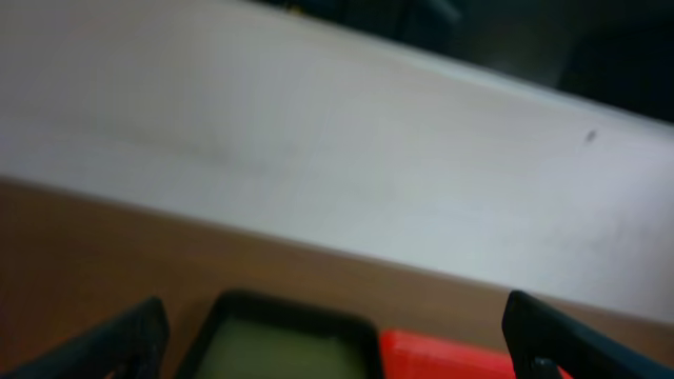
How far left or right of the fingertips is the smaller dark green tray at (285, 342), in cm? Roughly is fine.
Left: 6 centimetres.

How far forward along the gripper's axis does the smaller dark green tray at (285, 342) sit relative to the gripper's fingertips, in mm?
203 millimetres.

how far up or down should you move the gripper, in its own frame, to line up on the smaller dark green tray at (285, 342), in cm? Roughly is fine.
Down: 26 centimetres.

